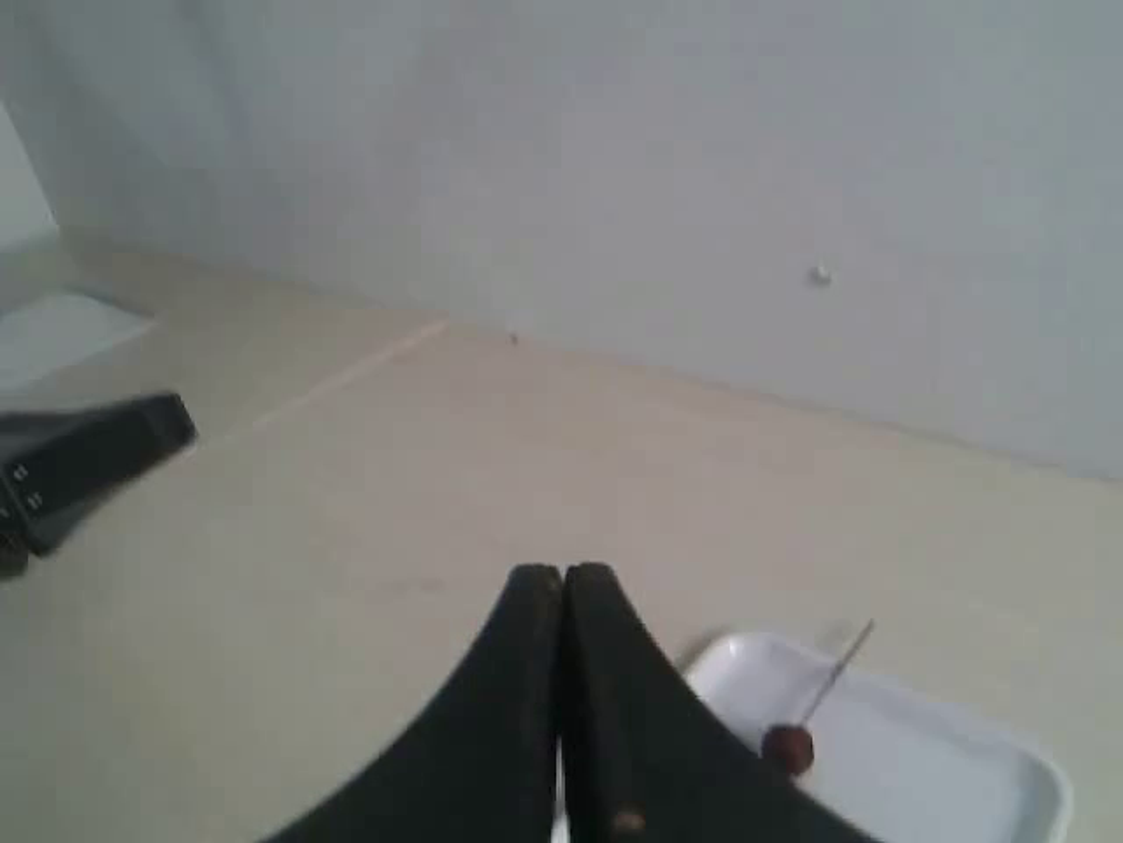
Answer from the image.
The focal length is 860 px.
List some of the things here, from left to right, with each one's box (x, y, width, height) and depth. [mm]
- white plastic tray: [686, 634, 386, 209], 432 mm
- dark red ball on stick: [762, 724, 52, 54], 434 mm

